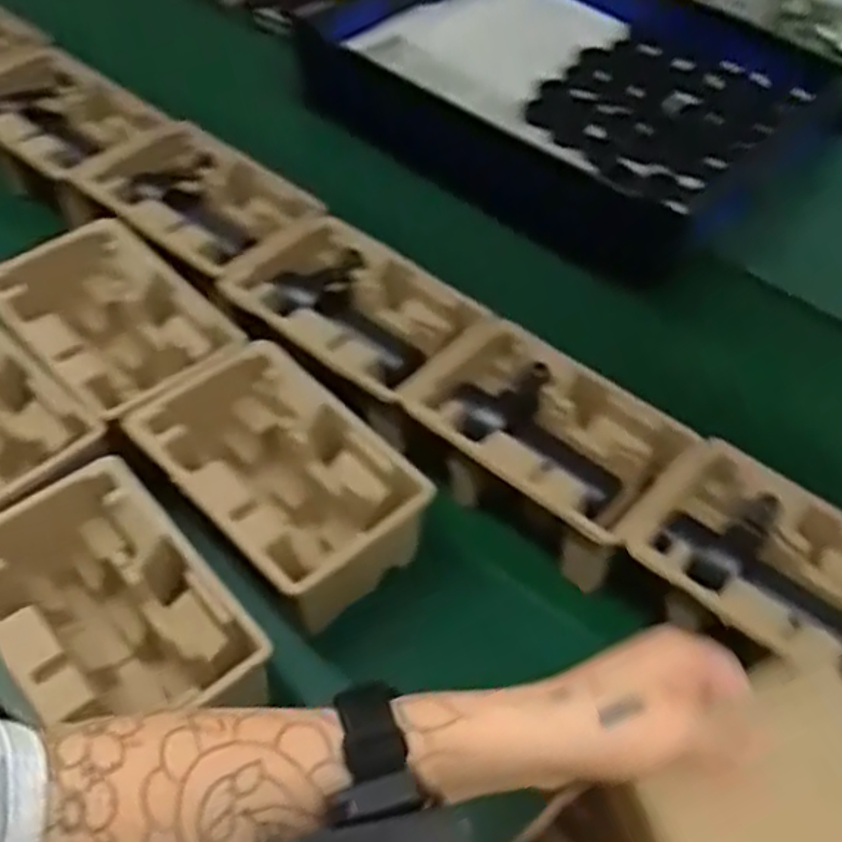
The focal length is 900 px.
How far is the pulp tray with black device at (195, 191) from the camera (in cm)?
95.3
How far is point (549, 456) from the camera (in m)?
0.773
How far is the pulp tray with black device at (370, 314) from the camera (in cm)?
88.2
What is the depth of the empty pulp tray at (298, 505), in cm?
77.1
